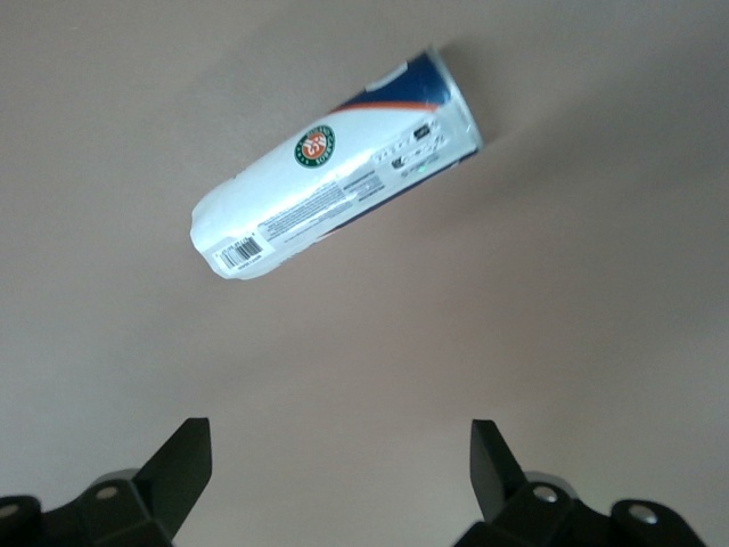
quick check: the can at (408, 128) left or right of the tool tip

Right.

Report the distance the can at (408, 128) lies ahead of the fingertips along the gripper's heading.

115mm.

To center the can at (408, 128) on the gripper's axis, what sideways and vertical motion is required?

34mm right, 143mm up.

